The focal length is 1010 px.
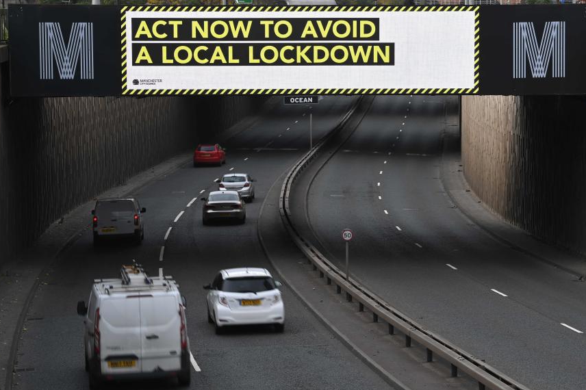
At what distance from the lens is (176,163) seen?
72324 mm

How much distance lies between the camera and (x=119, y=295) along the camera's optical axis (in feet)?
62.1

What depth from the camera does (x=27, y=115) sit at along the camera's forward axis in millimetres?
38759

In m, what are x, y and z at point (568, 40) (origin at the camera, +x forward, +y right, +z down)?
(33.52, 9.13, -5.11)

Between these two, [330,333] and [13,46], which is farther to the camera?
[13,46]

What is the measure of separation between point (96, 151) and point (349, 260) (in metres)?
21.0

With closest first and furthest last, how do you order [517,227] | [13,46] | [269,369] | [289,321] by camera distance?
[269,369]
[289,321]
[13,46]
[517,227]

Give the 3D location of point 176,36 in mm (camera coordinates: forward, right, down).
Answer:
(32907, -3768, -5147)

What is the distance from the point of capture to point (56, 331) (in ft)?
84.7

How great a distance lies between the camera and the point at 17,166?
36745 mm

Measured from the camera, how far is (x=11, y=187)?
35.7 m

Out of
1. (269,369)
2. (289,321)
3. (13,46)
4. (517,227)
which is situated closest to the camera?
(269,369)

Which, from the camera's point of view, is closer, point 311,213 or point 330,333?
point 330,333

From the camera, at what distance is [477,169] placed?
58141 millimetres

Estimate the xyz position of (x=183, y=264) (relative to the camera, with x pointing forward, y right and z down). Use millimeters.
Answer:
(36287, -3927, 2483)

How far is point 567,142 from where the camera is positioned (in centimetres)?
3951

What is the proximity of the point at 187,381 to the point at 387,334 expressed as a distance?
6545mm

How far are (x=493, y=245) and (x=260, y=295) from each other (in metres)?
19.6

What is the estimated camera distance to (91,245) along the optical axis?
41141 mm

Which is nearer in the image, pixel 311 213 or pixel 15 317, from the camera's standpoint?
pixel 15 317

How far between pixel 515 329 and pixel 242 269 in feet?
23.3

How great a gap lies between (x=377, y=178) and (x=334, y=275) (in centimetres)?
3522

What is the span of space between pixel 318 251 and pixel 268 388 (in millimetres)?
19274
